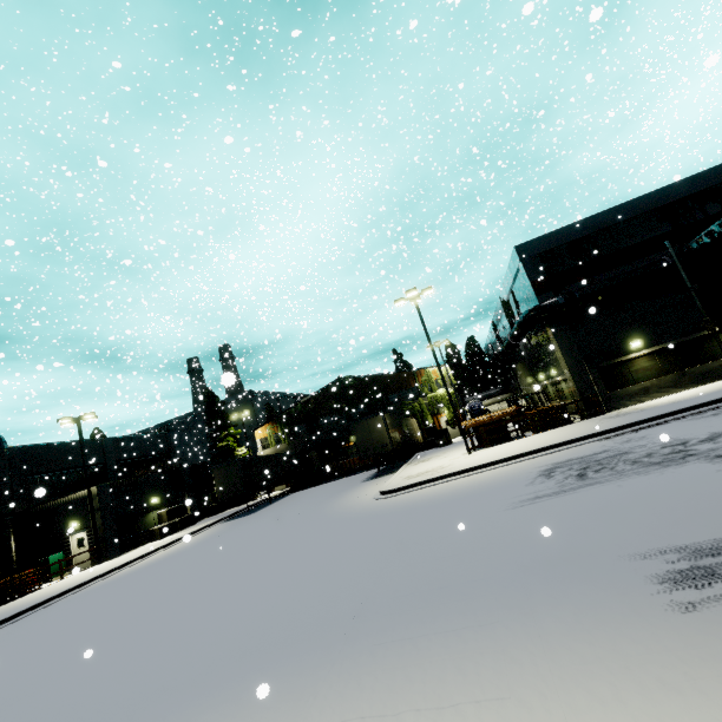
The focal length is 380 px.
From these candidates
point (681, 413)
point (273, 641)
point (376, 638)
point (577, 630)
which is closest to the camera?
point (577, 630)

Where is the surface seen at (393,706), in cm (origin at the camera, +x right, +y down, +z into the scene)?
(36, 385, 422)

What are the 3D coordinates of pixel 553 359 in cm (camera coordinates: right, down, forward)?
(1258, -7, 2465)

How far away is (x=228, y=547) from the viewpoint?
56.9ft

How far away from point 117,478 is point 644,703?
42620 millimetres

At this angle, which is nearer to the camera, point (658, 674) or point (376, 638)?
point (658, 674)

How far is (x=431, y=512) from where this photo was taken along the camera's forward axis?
12.2 metres

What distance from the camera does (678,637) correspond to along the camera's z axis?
3.91m

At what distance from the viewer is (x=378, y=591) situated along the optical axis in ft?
24.2

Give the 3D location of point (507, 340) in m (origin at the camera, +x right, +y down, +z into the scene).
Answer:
(11.67, -1.58, 30.01)

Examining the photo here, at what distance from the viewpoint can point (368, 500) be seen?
1812 cm

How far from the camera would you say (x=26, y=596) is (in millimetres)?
20441

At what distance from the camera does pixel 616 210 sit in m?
22.0

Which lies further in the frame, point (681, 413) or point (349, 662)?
point (681, 413)

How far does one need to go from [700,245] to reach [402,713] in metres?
6.44

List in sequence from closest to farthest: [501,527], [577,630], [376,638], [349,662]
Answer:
[577,630]
[349,662]
[376,638]
[501,527]

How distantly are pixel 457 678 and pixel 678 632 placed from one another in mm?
2387

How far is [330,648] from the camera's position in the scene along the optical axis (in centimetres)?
585

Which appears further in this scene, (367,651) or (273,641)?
(273,641)

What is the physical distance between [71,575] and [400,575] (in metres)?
28.1

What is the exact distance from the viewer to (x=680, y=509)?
684 centimetres

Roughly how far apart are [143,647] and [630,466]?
1284 cm

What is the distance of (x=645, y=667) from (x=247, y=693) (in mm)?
4981
